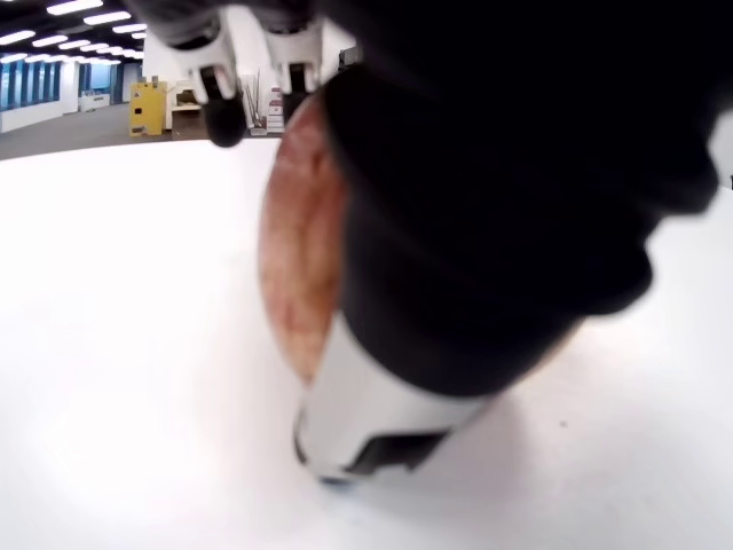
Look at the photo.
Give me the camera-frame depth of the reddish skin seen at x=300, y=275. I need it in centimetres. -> 8.6 cm
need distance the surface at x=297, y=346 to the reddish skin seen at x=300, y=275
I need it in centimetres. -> 1.5 cm
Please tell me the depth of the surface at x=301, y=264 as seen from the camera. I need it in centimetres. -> 8.6 cm
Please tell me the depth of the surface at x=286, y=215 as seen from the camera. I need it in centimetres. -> 8.4 cm
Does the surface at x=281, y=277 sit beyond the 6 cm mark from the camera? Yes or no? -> yes
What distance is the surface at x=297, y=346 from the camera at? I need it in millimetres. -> 92 mm
